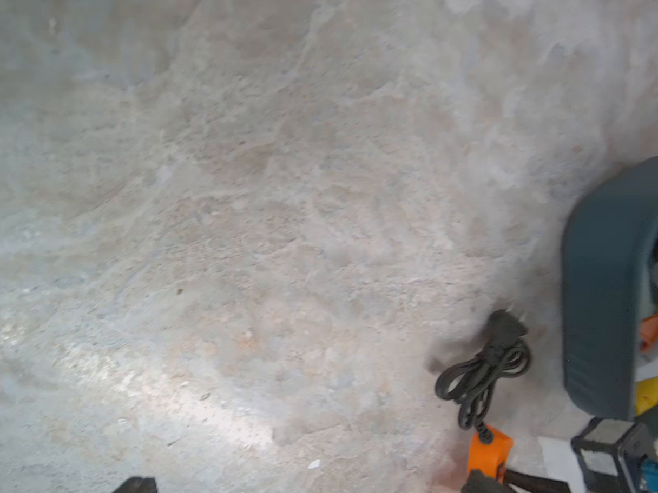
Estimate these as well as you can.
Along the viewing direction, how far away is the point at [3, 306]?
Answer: About 15.1 centimetres.
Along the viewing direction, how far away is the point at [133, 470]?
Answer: About 18.7 centimetres.
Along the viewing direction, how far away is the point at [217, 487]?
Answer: About 21.3 centimetres.
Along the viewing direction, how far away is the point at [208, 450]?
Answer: About 20.7 centimetres.
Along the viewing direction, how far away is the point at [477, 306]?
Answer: About 29.1 centimetres.
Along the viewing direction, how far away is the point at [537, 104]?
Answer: About 27.6 centimetres.
